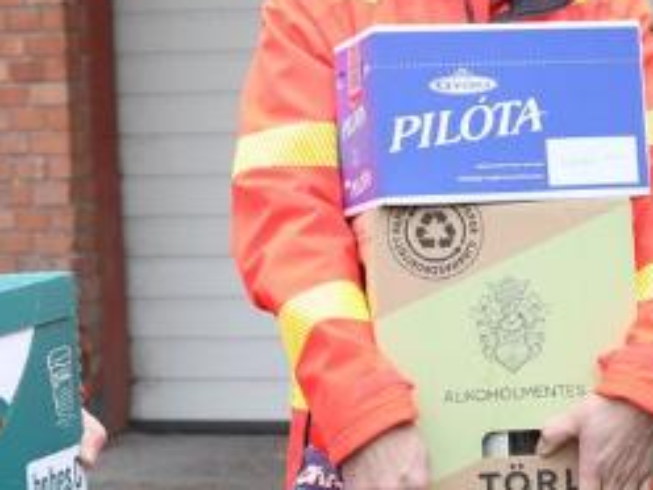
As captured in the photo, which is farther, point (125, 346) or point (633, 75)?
point (125, 346)

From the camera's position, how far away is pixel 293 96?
340 cm

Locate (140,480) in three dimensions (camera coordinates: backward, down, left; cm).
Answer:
(-805, 80, 63)

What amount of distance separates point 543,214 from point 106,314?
5429 mm

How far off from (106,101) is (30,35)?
41cm

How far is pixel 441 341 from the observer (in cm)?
320

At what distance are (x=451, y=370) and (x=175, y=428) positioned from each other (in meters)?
5.61

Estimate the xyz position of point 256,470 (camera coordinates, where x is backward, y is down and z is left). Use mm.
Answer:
(-8129, 773, 239)

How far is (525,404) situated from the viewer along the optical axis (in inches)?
127

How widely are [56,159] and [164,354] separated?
89 centimetres

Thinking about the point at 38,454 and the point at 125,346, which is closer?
the point at 38,454

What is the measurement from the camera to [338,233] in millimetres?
3330

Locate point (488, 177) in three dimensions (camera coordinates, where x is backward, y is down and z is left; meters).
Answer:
(-3.19, -0.09, -0.22)

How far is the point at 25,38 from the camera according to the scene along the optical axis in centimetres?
825

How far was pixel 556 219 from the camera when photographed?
3204 mm

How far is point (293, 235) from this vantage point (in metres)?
3.30

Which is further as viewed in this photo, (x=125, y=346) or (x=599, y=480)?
(x=125, y=346)

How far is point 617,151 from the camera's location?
322 centimetres

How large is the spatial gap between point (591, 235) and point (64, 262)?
5.26m

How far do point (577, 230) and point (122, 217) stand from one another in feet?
18.2

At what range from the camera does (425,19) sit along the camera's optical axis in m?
3.42
